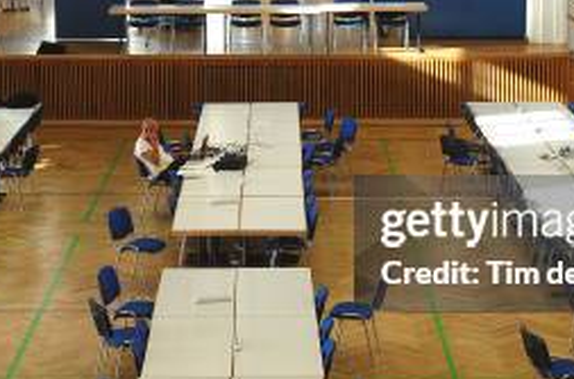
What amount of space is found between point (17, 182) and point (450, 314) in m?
7.34

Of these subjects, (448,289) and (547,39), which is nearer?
(448,289)

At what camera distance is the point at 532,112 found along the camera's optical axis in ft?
69.1

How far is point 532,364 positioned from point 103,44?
14161mm

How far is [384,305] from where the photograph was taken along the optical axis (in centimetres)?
1661

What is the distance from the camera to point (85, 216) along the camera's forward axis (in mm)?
19968

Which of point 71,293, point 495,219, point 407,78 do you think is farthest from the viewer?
point 407,78

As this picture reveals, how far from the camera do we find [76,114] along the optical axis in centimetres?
2543

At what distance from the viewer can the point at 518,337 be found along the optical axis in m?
15.8

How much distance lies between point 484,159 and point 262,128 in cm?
301

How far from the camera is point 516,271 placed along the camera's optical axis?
17991 mm

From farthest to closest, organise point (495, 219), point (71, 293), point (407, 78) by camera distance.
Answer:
point (407, 78) > point (495, 219) > point (71, 293)

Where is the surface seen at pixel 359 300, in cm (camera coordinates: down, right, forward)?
(110, 72, 1669)

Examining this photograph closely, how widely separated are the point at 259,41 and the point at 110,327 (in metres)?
13.3

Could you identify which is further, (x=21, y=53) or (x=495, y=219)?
(x=21, y=53)

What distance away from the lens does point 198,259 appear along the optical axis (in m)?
17.7

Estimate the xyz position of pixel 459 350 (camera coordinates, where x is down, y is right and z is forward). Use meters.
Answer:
(1.46, 1.56, 15.36)

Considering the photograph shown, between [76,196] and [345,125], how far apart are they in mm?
3499

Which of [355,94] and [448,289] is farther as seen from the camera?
[355,94]

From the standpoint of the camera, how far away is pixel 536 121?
2043 cm

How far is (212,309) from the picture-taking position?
1329 cm

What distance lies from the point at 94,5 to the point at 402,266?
423 inches

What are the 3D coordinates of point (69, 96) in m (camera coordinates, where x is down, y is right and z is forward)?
(-1.41, -3.32, 25.35)
